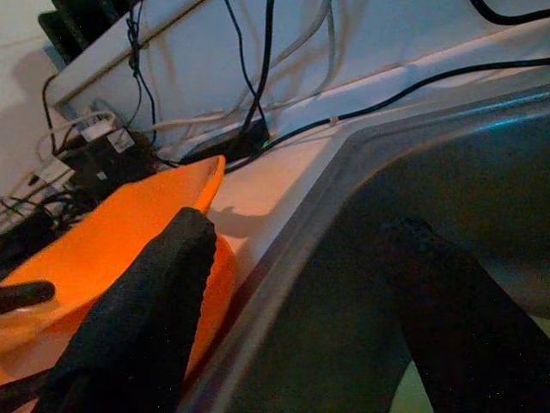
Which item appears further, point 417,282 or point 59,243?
point 59,243

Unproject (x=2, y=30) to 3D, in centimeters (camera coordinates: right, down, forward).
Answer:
(-53.9, -33.6, 68.2)

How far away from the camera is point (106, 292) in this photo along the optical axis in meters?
0.067

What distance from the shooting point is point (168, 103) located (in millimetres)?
564

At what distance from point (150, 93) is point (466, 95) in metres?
0.466

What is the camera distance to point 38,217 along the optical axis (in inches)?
18.87

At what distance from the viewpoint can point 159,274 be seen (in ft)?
0.226

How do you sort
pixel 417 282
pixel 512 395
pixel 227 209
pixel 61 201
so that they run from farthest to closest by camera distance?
pixel 61 201 → pixel 227 209 → pixel 417 282 → pixel 512 395

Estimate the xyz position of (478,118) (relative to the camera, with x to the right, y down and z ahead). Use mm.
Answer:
(171, -69, 286)

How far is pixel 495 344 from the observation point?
0.060 meters

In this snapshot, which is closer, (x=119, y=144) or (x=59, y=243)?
(x=59, y=243)

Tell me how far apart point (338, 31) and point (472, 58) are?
0.138m

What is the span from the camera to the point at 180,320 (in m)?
0.072

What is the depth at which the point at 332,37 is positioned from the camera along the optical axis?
378 millimetres

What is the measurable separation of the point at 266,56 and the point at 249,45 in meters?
0.081

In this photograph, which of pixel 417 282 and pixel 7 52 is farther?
pixel 7 52

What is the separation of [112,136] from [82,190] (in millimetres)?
109

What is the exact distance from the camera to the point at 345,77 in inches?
16.07

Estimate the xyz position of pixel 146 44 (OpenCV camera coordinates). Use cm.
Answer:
(-19.1, -23.3, 51.0)

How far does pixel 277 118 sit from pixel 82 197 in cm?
37.6

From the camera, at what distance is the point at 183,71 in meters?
0.504

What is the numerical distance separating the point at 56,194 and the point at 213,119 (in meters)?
0.323

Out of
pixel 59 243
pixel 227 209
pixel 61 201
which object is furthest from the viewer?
pixel 61 201
